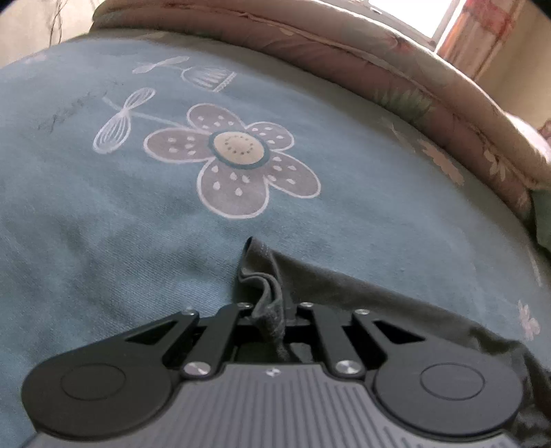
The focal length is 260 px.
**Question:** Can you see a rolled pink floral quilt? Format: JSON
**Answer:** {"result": true}

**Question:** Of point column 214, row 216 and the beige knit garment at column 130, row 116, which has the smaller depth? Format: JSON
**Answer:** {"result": null}

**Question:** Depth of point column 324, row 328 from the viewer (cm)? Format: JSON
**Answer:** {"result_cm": 8.3}

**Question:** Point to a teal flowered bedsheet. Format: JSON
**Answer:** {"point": [103, 206]}

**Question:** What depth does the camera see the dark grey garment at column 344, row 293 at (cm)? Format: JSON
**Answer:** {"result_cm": 16.7}

